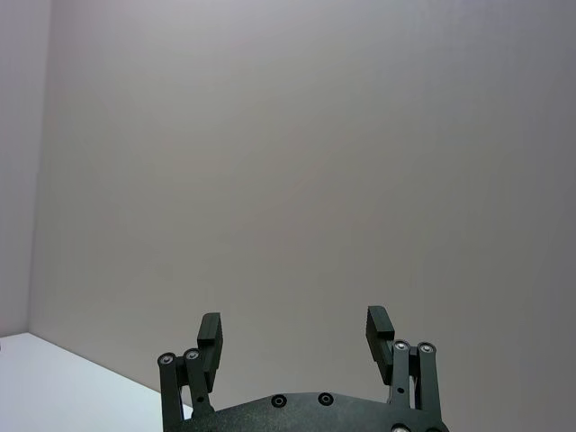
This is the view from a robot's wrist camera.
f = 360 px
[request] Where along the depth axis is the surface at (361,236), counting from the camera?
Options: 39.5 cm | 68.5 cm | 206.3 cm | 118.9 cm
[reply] 39.5 cm
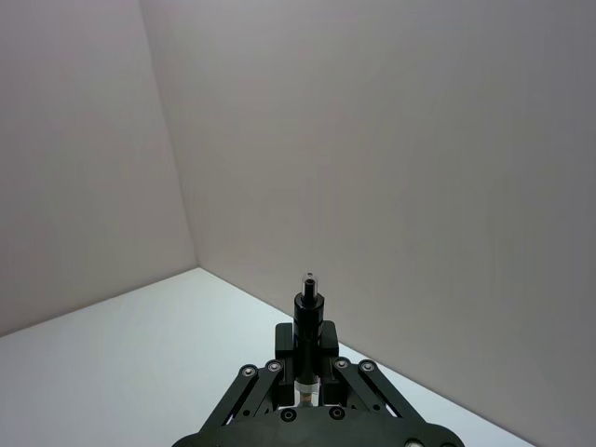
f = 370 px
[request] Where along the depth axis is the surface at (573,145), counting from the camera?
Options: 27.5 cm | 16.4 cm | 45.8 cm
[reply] 27.5 cm
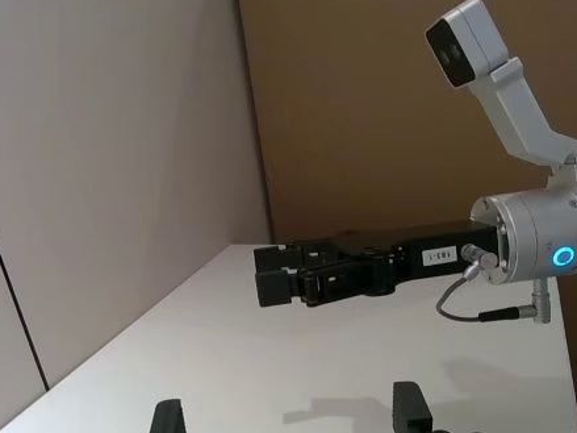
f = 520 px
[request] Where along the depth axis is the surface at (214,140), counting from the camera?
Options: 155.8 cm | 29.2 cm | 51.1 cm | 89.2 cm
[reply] 89.2 cm
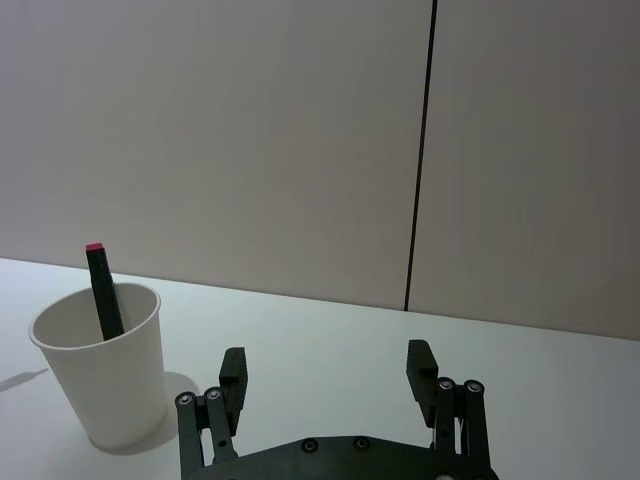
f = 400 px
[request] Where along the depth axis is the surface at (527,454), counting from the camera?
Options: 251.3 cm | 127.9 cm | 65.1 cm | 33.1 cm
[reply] 33.1 cm
